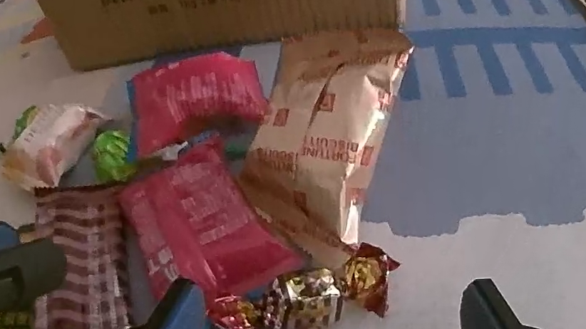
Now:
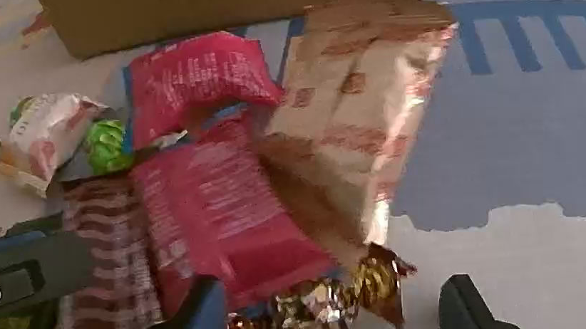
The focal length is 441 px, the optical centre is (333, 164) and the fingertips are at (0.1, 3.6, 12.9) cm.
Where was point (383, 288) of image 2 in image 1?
[370, 281]
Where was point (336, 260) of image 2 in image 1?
[312, 259]
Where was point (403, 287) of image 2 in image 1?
[390, 281]
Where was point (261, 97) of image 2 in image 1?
[256, 115]
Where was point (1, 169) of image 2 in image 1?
[6, 174]
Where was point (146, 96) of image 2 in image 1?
[150, 109]
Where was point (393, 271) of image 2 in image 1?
[382, 267]
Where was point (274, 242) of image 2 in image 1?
[251, 246]
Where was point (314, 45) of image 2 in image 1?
[291, 71]
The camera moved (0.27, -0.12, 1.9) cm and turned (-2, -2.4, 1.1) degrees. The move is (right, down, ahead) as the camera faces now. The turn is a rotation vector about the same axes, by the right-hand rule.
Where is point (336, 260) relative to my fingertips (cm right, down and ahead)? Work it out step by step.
Same point in image 1: (312, 259)
Lens distortion: small
Corrected for the turn = (312, 259) rotated by (2, 2.4, -1.1) degrees = (332, 243)
Parallax in y = 243 - 260 = -17 px
Pixels from centre = 243 - 164 = 79 px
Depth = (focal length * move down - pixels from centre * move ahead) / parallax = (441 * (-0.12) - 79 * 1.9) / (-17) = (-52.92 - 150.1) / (-17) = -203.02 / (-17) = 11.9 cm
Right of the camera = (x - centre x) * depth / focal length = (336 - 333) * 11.9 / 441 = 0.1 cm
Down from the camera = (y - centre y) * depth / focal length = (260 - 164) * 11.9 / 441 = 2.6 cm
From the fingertips = (right, down, depth) - fingertips = (0.1, 2.6, 11.9) - (0.1, 3.6, 12.9) = (0.0, -1.0, -1.0) cm
If I closed now, would that point be between the fingertips? maybe
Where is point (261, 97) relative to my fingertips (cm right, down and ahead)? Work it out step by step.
Same point in image 1: (256, 115)
Lens distortion: small
Corrected for the turn = (256, 115) rotated by (2, 2.4, -1.1) degrees = (274, 101)
Parallax in x = 274 - 261 = 13 px
Pixels from centre = 274 - 333 = -59 px
Depth = (focal length * move right - pixels from centre * move ahead) / parallax = (441 * 0.27 - (-59) * 1.9) / 13 = (119.07 - (-112.1)) / 13 = 231.17 / 13 = 17.8 cm
Right of the camera = (x - centre x) * depth / focal length = (261 - 333) * 17.8 / 441 = -2.9 cm
Down from the camera = (y - centre y) * depth / focal length = (97 - 164) * 17.8 / 441 = -2.7 cm
From the fingertips = (right, down, depth) - fingertips = (-2.9, -2.7, 17.8) - (0.1, 3.6, 12.9) = (-3.0, -6.3, 4.9) cm
If I closed now, would that point be between the fingertips? no
